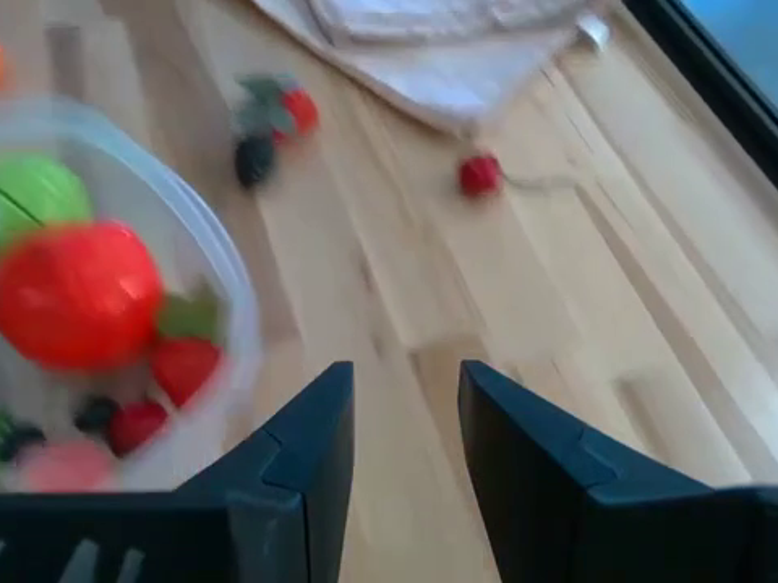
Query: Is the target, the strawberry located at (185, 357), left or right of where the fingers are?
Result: left
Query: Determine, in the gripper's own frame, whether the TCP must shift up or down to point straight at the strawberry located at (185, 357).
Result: down
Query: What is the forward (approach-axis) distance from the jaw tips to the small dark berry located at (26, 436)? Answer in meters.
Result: around 0.058 metres
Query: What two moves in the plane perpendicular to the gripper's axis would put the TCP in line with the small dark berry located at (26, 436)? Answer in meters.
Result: 0.129 metres to the left and 0.055 metres down
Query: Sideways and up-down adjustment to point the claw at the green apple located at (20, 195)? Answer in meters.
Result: 0.139 metres to the left and 0.022 metres up
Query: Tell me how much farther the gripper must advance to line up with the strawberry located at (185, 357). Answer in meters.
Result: around 0.072 metres
